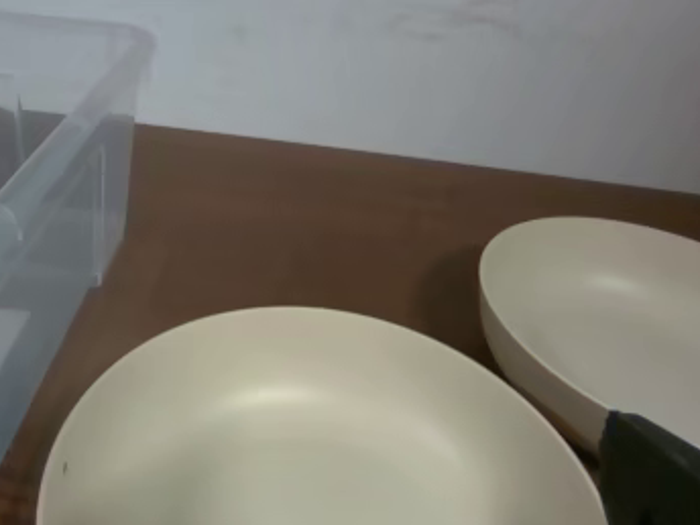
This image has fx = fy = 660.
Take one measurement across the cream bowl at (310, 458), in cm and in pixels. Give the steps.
Actual size: about 20.1 cm
Edges: (53, 444), (566, 444)
Apparent size = 566 - 53 = 513 px
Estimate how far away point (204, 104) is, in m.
0.62
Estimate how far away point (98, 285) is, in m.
0.41
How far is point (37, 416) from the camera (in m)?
0.32
